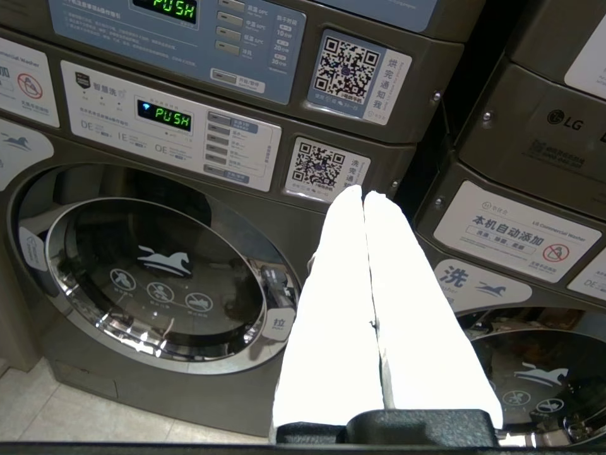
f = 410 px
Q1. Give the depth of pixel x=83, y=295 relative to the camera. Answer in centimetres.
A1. 86.6 centimetres

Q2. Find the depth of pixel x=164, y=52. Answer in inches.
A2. 19.2 inches

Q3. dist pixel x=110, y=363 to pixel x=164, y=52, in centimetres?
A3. 81.7 centimetres

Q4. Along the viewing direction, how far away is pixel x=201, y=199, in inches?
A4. 25.0 inches

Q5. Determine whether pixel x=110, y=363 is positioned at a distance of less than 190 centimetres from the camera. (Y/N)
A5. Y

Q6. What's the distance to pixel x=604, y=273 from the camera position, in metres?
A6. 0.558 metres

